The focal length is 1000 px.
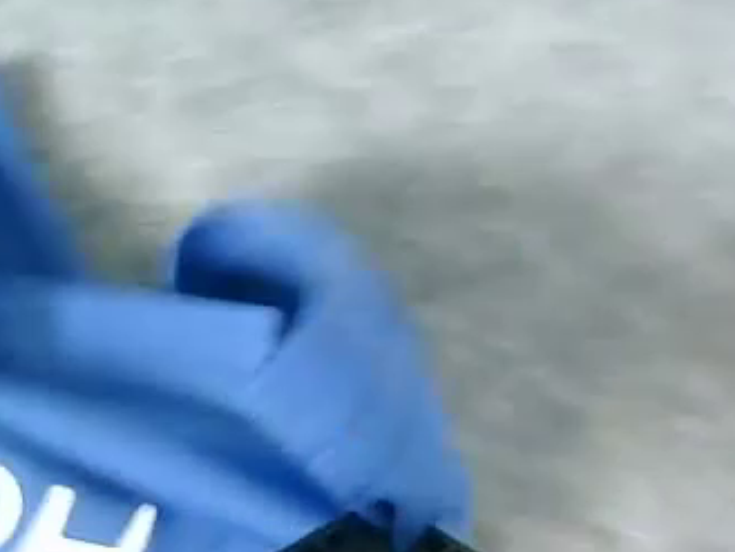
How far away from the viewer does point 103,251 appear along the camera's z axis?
202 mm

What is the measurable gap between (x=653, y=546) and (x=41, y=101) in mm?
151

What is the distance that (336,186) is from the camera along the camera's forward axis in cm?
19.9

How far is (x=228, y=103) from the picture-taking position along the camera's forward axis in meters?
0.197

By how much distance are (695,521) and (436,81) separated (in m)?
0.107

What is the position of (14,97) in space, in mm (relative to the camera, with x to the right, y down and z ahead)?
(-65, -32, 198)

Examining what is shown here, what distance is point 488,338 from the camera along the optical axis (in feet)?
0.667

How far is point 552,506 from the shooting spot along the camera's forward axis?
0.208 m

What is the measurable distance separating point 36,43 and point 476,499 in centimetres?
12.2

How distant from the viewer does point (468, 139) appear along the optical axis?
19.7 cm

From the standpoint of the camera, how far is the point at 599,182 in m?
0.198

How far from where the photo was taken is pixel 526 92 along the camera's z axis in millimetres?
196

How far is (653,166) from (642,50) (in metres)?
0.022

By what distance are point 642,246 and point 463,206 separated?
0.121 feet

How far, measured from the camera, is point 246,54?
19.6cm

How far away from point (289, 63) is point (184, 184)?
0.100 ft

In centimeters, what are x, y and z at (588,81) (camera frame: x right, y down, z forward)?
(4.2, -3.7, 19.5)

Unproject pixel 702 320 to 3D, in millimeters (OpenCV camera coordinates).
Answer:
(69, 9, 202)
